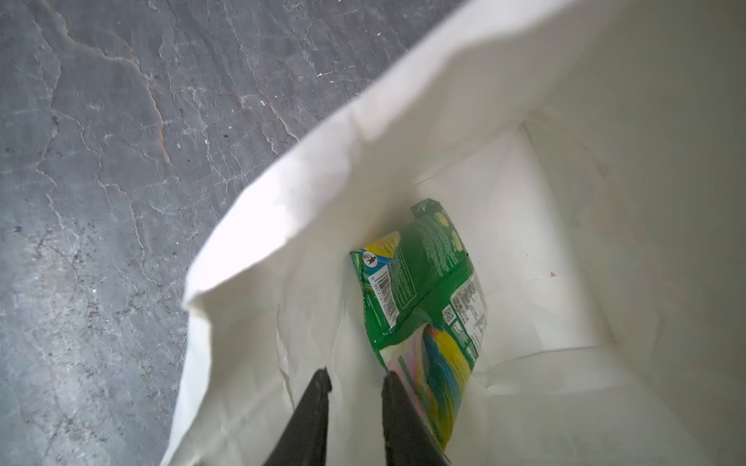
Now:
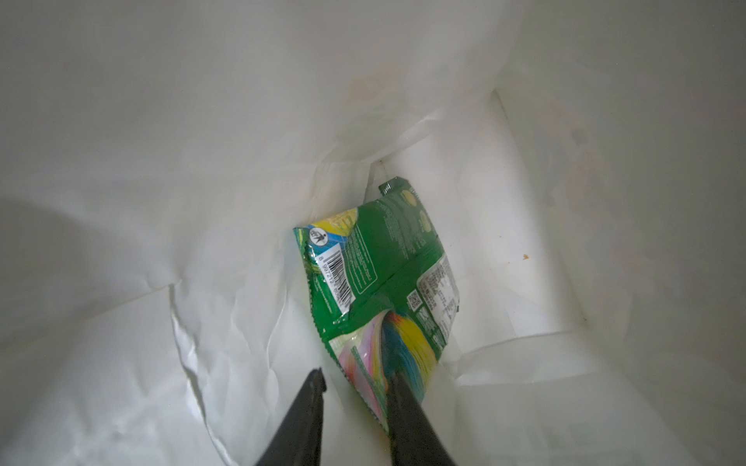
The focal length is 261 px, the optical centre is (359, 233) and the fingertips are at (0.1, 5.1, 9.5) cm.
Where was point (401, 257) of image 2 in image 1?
[436, 275]
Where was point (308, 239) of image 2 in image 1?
[362, 261]
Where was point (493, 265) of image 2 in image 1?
[521, 282]
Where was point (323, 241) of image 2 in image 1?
[374, 263]
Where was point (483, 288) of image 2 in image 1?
[509, 304]
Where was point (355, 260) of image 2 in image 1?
[398, 278]
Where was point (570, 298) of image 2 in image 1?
[596, 316]
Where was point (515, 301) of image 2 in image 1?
[542, 316]
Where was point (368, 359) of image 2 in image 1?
[412, 367]
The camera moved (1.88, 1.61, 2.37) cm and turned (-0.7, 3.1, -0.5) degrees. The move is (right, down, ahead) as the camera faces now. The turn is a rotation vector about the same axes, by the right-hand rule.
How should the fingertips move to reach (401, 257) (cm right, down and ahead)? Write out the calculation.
Same point in image 1: (436, 275)
Lens distortion: small, but non-square pixels can throw off triangulation
Depth by eye: about 17.9 cm
Right of the camera: about 2.8 cm
Down from the camera: about 1.5 cm
Offset = (right, down, depth) - fingertips = (2.8, 1.5, 17.9) - (0.1, 5.1, 9.5) = (2.7, -3.6, 8.4) cm
Between the fingers? no
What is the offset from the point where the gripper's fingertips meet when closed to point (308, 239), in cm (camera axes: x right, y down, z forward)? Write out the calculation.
Same point in image 1: (362, 261)
Lens distortion: small
With the camera's turn undone = (362, 261) rotated by (0.7, -3.1, 0.5) degrees = (348, 258)
Parallax in x = 348 - 308 = 40 px
Pixels from centre = 348 - 359 = -11 px
Depth = (focal length * move right - pixels from centre * move ahead) / parallax = (261 * 1.88 - (-11) * 2.37) / 40 = (490.68 - (-26.07)) / 40 = 516.75 / 40 = 12.9 cm
Right of the camera = (x - centre x) * depth / focal length = (308 - 359) * 12.9 / 261 = -2.5 cm
Down from the camera = (y - centre y) * depth / focal length = (239 - 233) * 12.9 / 261 = 0.3 cm
Offset = (right, down, depth) - fingertips = (-2.5, 0.3, 12.9) - (0.1, 5.1, 9.5) = (-2.6, -4.8, 3.4) cm
Between the fingers? no
